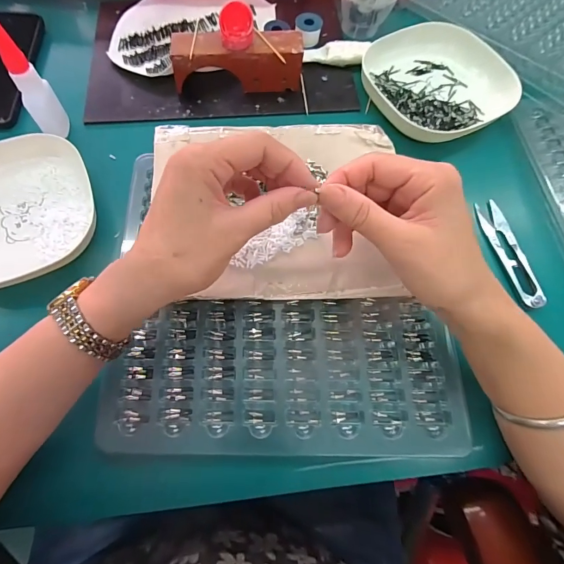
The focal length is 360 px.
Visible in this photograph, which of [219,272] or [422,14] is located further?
[422,14]

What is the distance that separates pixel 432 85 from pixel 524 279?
233 millimetres

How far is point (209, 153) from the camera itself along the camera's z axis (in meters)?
0.192

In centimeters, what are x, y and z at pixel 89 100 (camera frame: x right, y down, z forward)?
(-21.1, -19.9, 35.7)

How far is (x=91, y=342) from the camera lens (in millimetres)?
198

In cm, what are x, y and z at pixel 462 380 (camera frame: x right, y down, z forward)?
(13.2, 7.2, 29.8)

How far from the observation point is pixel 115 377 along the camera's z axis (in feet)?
0.885

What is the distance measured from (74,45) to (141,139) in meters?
0.267

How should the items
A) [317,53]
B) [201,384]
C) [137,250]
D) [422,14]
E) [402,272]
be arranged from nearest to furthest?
[137,250]
[402,272]
[201,384]
[317,53]
[422,14]

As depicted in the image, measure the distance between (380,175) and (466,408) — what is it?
7.26 inches

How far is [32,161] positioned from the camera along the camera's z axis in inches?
12.47

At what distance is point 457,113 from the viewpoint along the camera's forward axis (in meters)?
0.398

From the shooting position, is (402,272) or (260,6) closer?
(402,272)

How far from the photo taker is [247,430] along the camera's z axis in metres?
0.269

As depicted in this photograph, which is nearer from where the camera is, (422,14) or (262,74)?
(262,74)

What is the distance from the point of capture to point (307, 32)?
392 millimetres

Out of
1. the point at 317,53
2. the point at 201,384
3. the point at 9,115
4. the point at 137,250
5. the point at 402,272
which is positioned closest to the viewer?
the point at 137,250

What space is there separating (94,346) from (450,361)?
0.845 feet

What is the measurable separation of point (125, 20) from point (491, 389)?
52.5cm

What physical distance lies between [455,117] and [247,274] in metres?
0.290

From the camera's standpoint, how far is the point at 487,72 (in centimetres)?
40.4

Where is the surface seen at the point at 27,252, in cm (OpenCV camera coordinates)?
(-22.8, -2.7, 29.7)

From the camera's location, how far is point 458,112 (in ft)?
1.305
